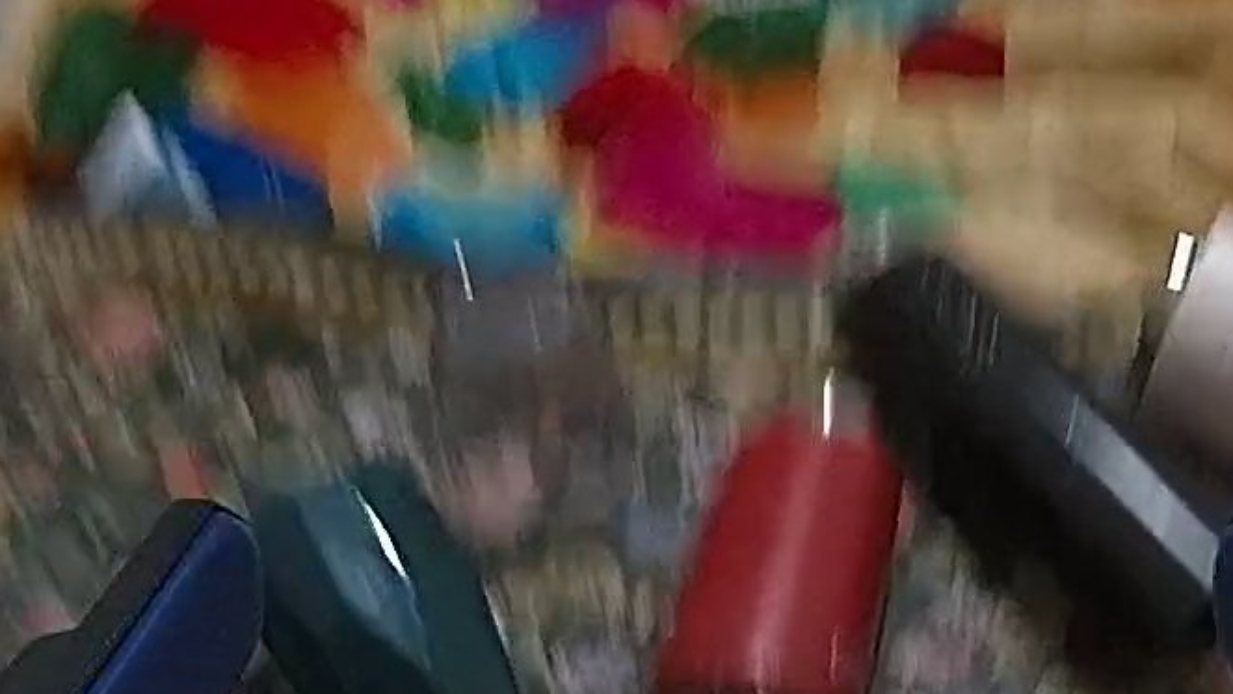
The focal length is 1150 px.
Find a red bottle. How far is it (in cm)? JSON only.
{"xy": [761, 672], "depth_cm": 28.6}
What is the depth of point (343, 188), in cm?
67.0
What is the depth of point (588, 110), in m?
0.793
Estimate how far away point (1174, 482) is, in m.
0.339
